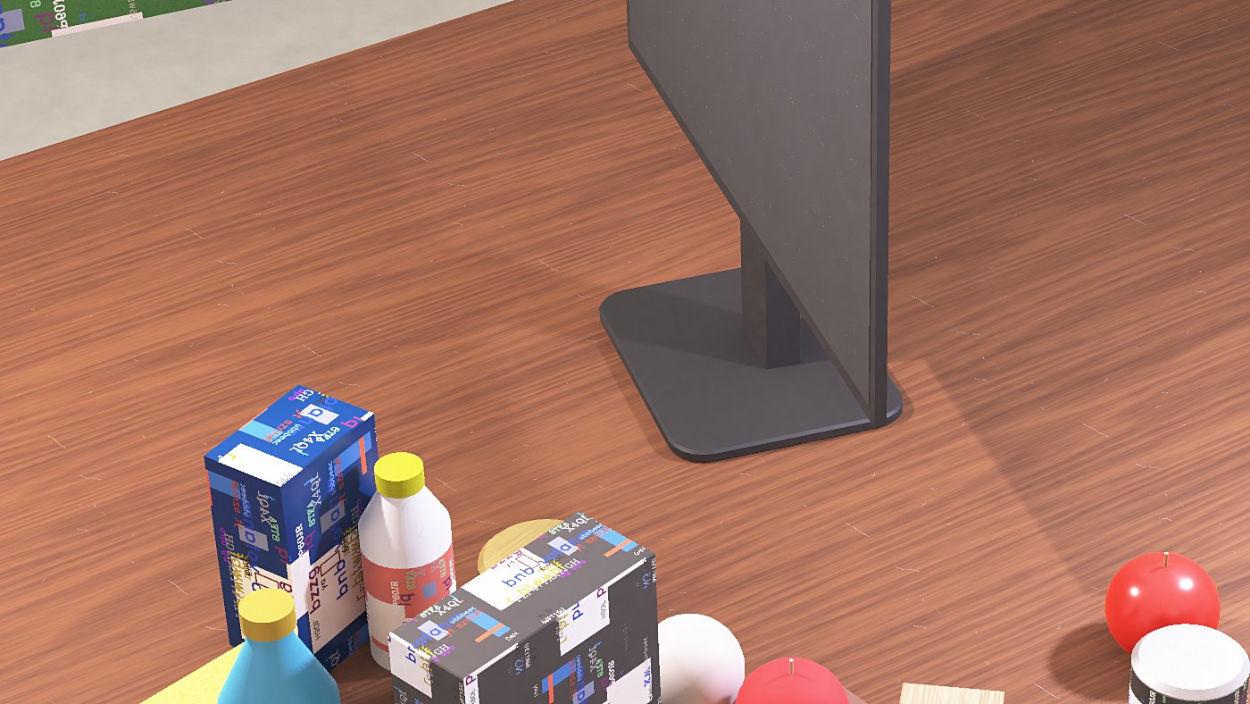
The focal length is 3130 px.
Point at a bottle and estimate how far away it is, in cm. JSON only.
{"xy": [403, 549], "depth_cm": 190.6}
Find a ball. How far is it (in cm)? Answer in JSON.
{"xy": [698, 661], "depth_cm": 187.0}
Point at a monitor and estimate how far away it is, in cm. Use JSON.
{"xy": [803, 226], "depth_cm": 202.0}
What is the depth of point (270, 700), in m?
1.681
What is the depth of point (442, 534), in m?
1.918
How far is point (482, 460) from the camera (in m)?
2.150
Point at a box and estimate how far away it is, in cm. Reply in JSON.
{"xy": [297, 515], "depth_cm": 188.4}
